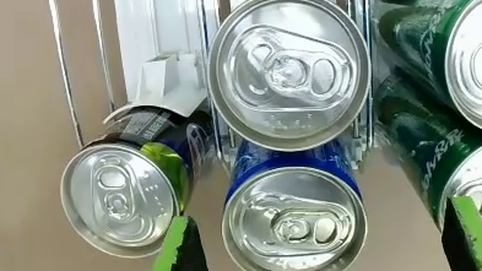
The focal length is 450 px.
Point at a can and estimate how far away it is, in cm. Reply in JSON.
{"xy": [287, 60], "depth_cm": 13.6}
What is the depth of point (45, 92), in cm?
28.2
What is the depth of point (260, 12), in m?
0.135
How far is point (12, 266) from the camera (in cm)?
32.0
